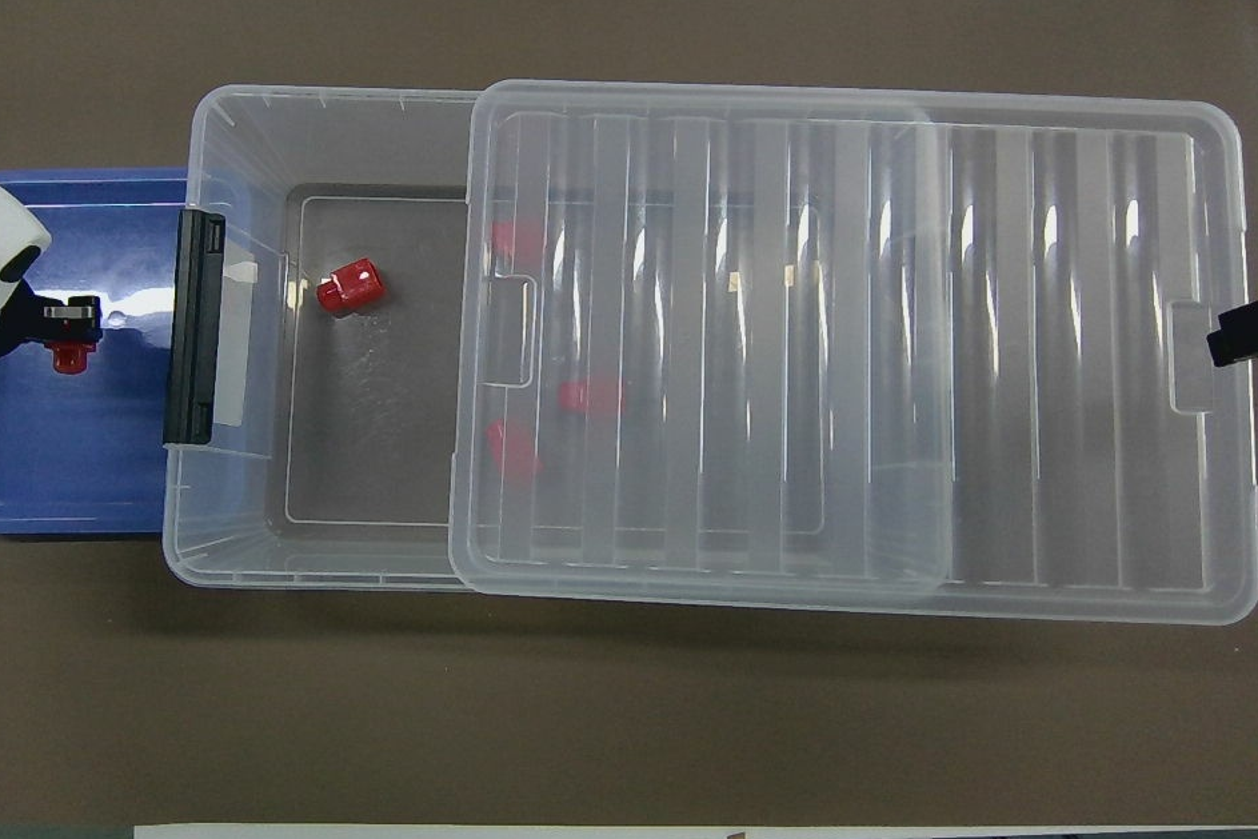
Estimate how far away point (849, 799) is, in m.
0.814
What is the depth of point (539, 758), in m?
0.815
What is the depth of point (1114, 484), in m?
0.660
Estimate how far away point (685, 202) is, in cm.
69.6
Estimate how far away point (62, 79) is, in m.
0.888
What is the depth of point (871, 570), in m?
0.664
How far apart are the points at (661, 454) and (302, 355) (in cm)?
36.5
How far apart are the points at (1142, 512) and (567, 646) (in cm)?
46.9
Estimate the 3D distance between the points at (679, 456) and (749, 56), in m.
0.437
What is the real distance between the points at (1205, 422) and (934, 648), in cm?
29.9
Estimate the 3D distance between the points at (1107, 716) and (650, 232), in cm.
59.6
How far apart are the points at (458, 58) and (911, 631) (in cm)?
68.7
